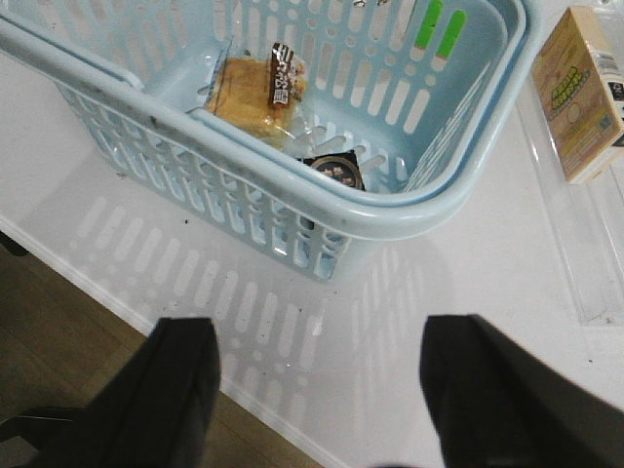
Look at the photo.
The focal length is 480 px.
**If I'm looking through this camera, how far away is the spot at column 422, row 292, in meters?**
Looks like 0.407 meters.

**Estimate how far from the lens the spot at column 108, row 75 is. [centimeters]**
Maybe 24.7 centimeters.

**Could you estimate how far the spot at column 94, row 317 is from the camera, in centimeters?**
It's roughly 113.5 centimeters from the lens.

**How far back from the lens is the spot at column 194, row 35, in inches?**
The spot at column 194, row 35 sits about 18.6 inches away.

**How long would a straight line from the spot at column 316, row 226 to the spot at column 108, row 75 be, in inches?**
approx 5.5 inches

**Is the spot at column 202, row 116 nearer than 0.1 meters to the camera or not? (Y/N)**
N

